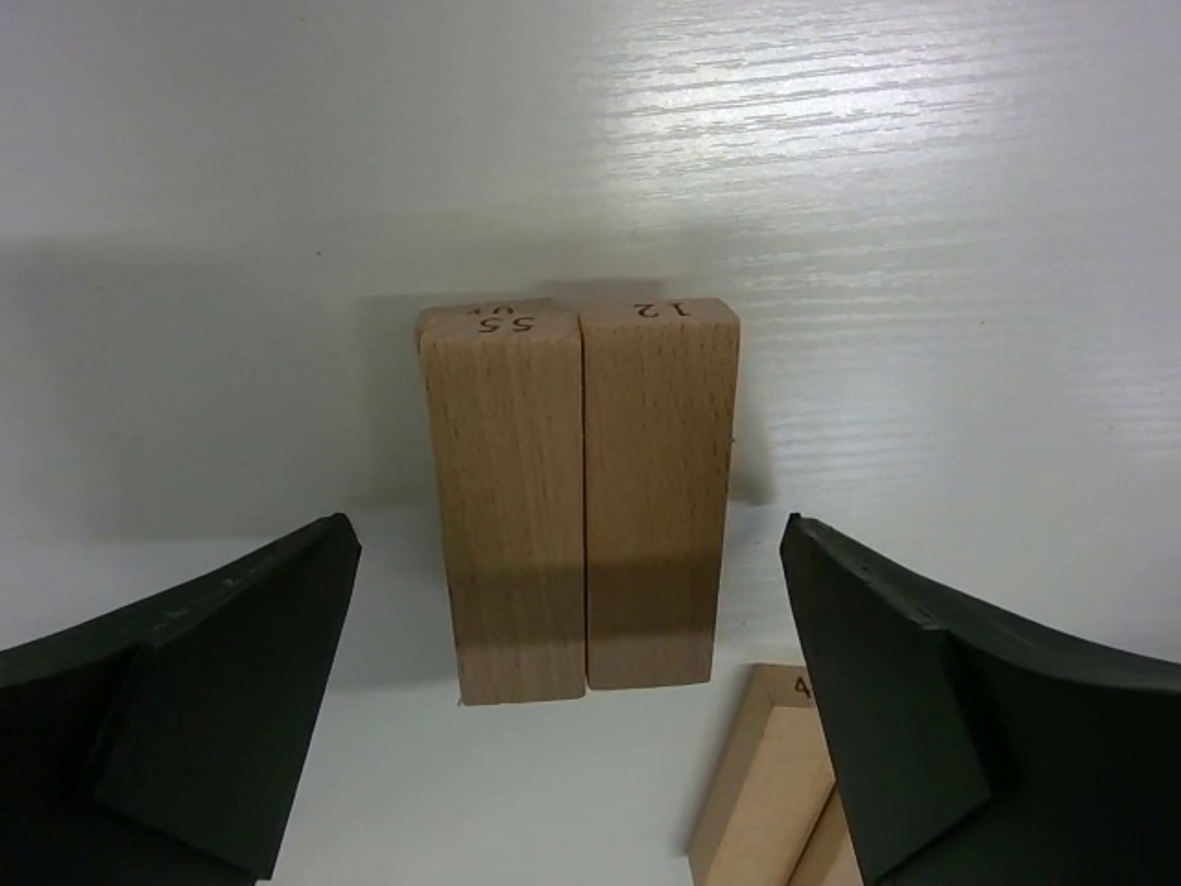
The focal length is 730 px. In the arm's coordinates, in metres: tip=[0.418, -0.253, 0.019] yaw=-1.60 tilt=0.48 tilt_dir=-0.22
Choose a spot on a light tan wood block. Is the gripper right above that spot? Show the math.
Light tan wood block: pixel (657, 359)
Where the gripper would land: (564, 533)
Gap right in the image ~ 0.014 m
Gap up in the image ~ 0.043 m
Image right, in the arm's axes = (cos(yaw), sin(yaw)) = (cos(-1.60), sin(-1.60)) = (-0.029, -1.000)
Image up, in the arm's axes = (-sin(yaw), cos(yaw)) = (1.000, -0.029)
Move = gap right * image right + gap up * image up = 0.014 * (-0.029, -1.000) + 0.043 * (1.000, -0.029) = (0.043, -0.015) m
Target = tip + move = (0.418, -0.253) + (0.043, -0.015) = (0.461, -0.268) m
Length of the move = sqrt(0.043**2 + (-0.015)**2) = 0.046 m
Lined up (within 0.02 m)? 0.046 >= 0.02, so no
